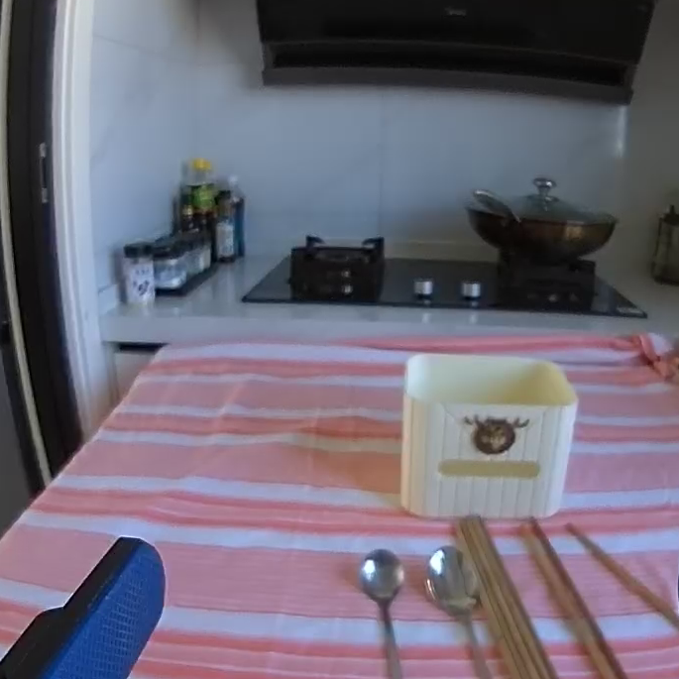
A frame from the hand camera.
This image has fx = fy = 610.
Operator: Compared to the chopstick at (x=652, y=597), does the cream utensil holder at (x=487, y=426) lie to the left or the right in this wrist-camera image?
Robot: left
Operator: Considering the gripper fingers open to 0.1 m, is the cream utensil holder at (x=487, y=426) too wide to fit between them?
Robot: yep
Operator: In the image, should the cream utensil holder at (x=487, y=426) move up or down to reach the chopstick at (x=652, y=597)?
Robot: down
